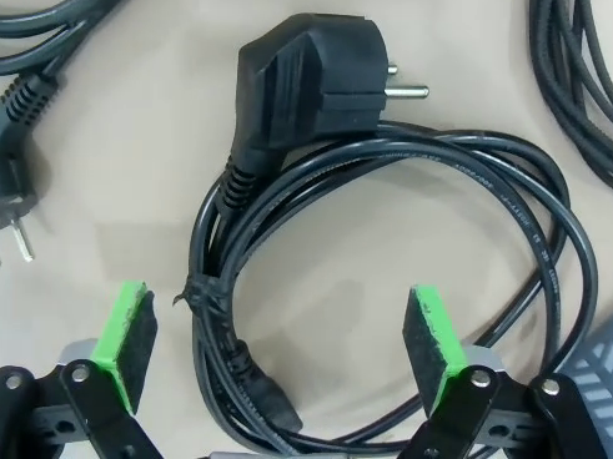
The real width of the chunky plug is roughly 5cm.
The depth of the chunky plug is 12cm.
